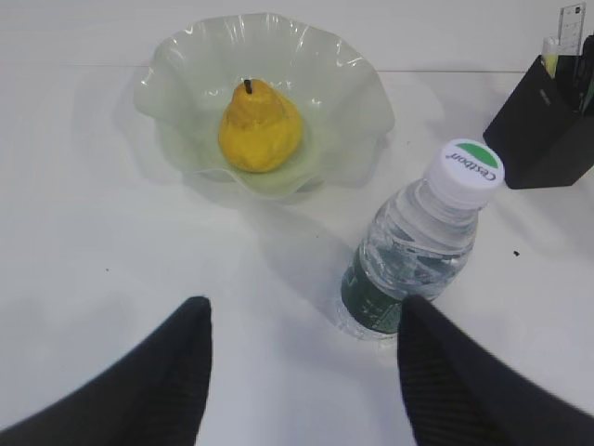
- To approach the yellow pear from the side facing the bottle located at x=415, y=248, do I come in from the left or right, in the camera view?
- right
- If the arm is centered on the yellow pear and needs to be centered on the bottle located at x=415, y=248, does it move right or left in the camera view?
- right
- Within the frame, could more equal-width items be lined up side by side to the right of the pen holder located at x=541, y=139 than to its left?
- no
- If the goal is to get the pen holder located at x=541, y=139 farther from the photo's vertical midline, should I tap its left or right side?
- left
- If this were one lens of a stereo pair, which would show the larger disparity between left and right images: the bottle located at x=415, y=248 or the yellow pear?
- the bottle
